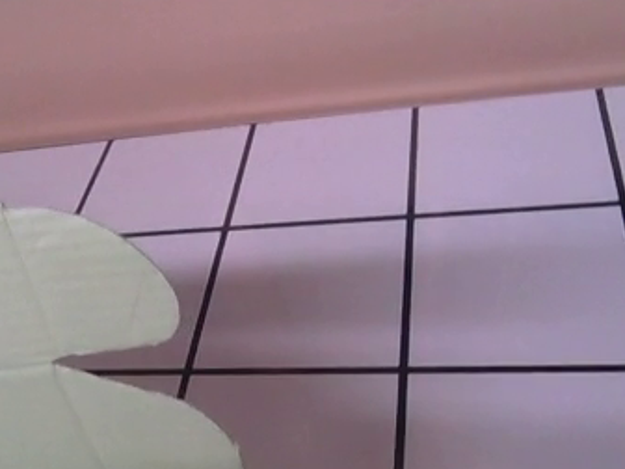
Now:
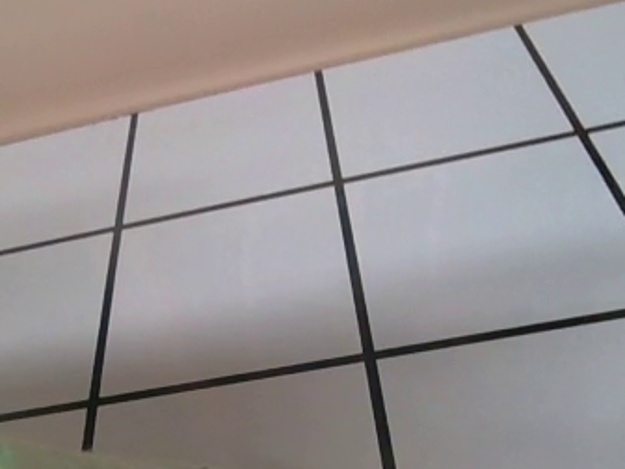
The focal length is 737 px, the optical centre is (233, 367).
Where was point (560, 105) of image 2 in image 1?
[613, 173]
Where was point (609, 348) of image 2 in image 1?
[588, 395]
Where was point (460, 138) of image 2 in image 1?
[519, 192]
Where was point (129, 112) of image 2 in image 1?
[250, 122]
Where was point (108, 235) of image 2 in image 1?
[216, 234]
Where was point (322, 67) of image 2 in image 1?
[419, 104]
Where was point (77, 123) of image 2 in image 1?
[203, 125]
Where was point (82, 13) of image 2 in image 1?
[220, 33]
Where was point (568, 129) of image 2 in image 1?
[612, 198]
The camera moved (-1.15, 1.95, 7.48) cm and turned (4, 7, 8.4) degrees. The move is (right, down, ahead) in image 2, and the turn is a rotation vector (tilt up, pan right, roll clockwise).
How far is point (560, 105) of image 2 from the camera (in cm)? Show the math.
Match in image 1: (613, 173)
Lens distortion: small
Without the rotation = (613, 173) rotated by (-4, -7, -8.4) degrees = (474, 192)
Shift in y = 192 - 105 = 87 px
Pixels from centre = 192 - 367 = -175 px
Depth = (focal length * move down - pixels from centre * move ahead) / shift = (737 * 1.95 - (-175) * 7.48) / 87 = (1437.15 - (-1309)) / 87 = 2746.15 / 87 = 31.6 cm
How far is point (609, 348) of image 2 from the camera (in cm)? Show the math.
Match in image 1: (588, 395)
Lens distortion: small
Without the rotation = (588, 395) rotated by (-4, -7, -8.4) degrees = (488, 400)
Shift in x = 488 - 609 = -121 px
Pixels from centre = 488 - 233 = 255 px
Depth = (focal length * move right - pixels from centre * move ahead) / shift = (737 * (-1.15) - 255 * 7.48) / (-121) = (-847.55 - 1907.4) / (-121) = -2754.95 / (-121) = 22.8 cm
